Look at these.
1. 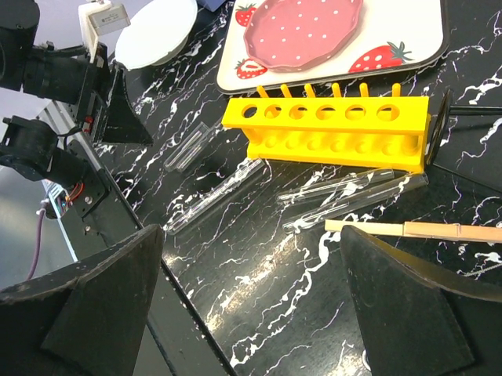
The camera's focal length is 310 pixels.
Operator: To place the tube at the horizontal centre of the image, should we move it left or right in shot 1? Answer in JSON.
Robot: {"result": "left"}
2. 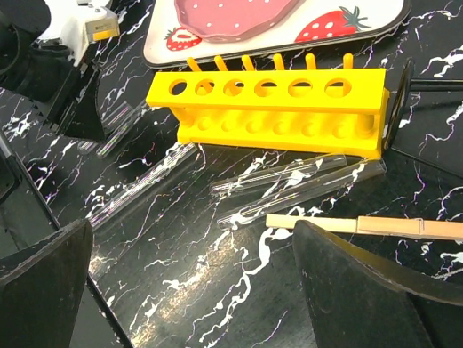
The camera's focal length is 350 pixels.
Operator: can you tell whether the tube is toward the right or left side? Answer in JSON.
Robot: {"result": "right"}
